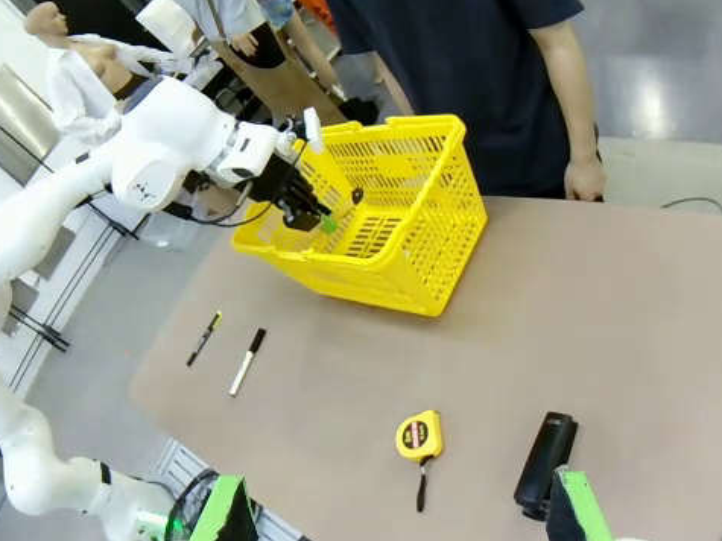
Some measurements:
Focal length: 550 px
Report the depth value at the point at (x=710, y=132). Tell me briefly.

Along the camera's viewing axis, the point at (x=710, y=132) is 162.5 centimeters out.

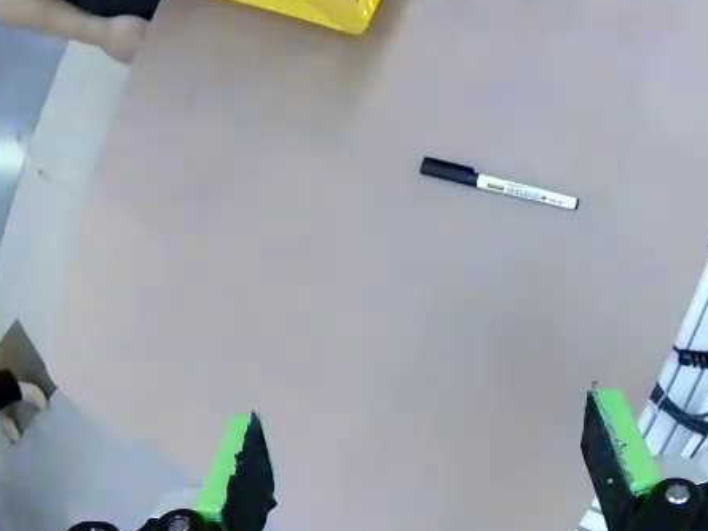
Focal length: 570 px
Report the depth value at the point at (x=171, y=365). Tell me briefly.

Along the camera's viewing axis, the point at (x=171, y=365) is 56.5 centimeters out.

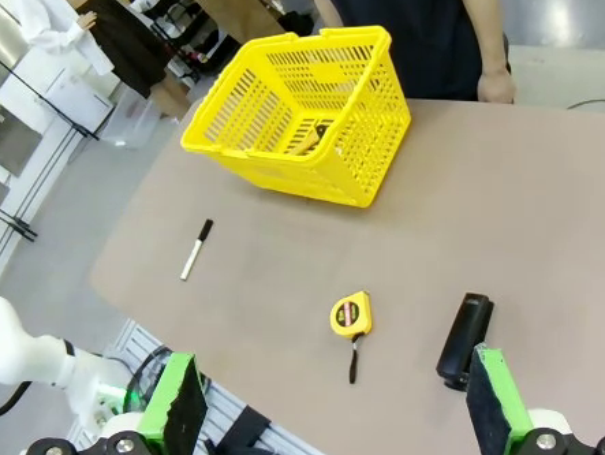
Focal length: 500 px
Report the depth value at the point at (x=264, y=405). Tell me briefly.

Along the camera's viewing axis, the point at (x=264, y=405) is 72.2 centimeters out.

